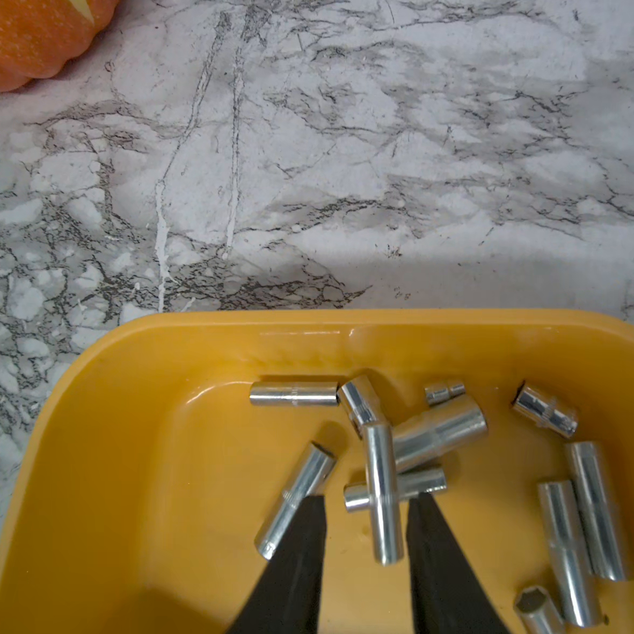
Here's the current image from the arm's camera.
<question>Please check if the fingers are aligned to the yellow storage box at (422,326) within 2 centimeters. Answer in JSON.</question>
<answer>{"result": false}</answer>
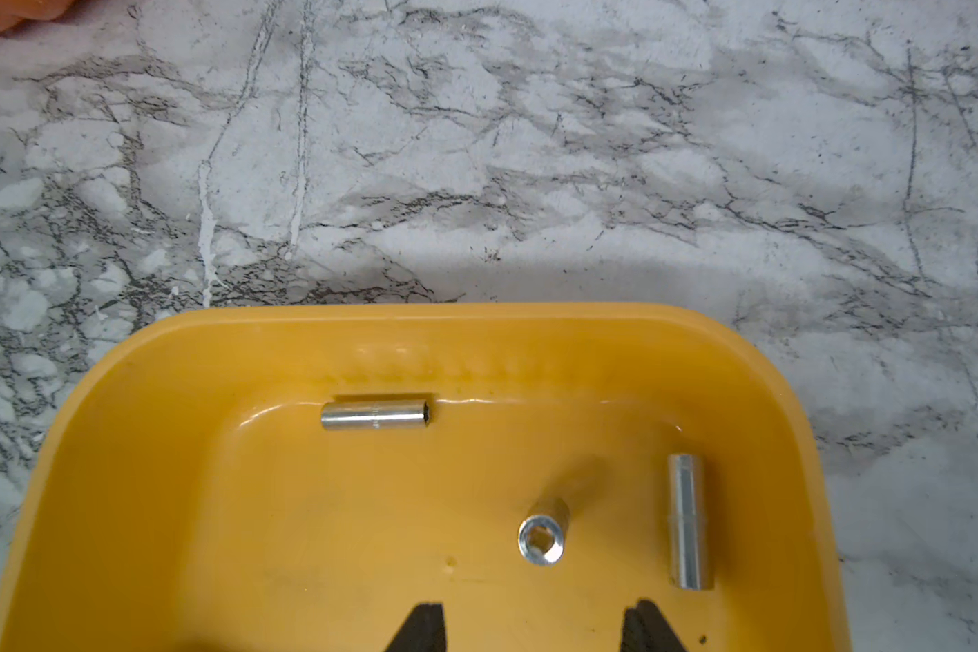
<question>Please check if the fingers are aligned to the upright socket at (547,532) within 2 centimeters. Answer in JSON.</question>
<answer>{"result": false}</answer>
